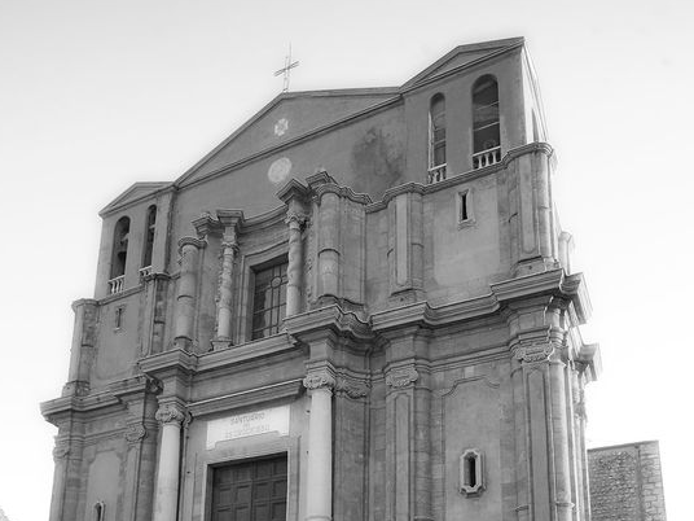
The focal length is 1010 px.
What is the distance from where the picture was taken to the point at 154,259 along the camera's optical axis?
23489mm

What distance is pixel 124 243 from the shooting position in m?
25.1

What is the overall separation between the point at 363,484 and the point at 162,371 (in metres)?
5.18

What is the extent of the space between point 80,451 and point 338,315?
25.3 ft

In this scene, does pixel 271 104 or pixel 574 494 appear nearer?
pixel 574 494

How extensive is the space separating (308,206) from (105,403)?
6405mm

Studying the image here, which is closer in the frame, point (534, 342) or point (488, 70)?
point (534, 342)

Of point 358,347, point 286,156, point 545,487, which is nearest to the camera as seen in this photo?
point 545,487

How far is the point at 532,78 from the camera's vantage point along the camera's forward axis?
21.1 meters

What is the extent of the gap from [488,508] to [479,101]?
8.37m

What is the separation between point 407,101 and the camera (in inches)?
832

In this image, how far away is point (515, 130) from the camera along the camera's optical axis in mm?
19487

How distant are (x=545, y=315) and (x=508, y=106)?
15.5 feet

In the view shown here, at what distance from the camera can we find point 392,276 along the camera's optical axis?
19361 millimetres

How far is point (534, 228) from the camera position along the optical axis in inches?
712

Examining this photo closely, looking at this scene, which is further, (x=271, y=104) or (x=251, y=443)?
(x=271, y=104)

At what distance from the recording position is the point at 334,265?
1972 cm

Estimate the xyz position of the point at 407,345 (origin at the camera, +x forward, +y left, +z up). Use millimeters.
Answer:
(18403, -1097, -1545)

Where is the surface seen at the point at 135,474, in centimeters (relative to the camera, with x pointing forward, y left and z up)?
(2091, 439, -444)

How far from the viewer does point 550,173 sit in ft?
62.0

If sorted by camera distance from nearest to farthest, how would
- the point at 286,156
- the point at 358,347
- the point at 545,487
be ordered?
the point at 545,487 < the point at 358,347 < the point at 286,156

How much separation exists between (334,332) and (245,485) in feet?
12.1

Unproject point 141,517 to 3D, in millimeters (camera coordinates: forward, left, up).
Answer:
(20485, 4167, -5218)
